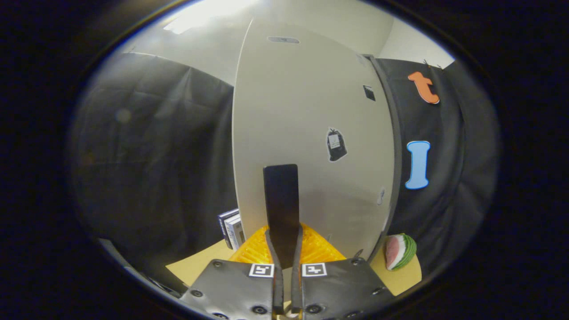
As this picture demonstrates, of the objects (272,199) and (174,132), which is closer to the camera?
(272,199)

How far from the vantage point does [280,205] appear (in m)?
0.115

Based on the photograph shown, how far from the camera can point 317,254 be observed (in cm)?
8.4

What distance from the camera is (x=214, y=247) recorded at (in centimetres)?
63.3

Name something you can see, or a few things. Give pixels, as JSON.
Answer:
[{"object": "table", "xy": [195, 264]}]

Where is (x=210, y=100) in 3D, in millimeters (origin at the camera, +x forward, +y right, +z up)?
(743, -500, 480)

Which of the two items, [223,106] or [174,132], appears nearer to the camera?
[174,132]

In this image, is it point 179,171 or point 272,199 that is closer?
point 272,199

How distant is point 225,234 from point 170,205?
1.177 ft

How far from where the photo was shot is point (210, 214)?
30.87 inches

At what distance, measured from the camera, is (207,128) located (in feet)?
2.514

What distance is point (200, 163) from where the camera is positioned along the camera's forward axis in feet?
2.462

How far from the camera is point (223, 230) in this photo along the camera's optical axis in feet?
2.050

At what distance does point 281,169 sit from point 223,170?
2.891ft

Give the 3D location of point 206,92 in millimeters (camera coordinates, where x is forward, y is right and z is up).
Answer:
(704, -519, 532)

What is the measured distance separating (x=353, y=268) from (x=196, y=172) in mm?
884

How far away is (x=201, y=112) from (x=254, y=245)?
35.71 inches

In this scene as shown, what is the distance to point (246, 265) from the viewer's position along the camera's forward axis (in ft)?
0.210
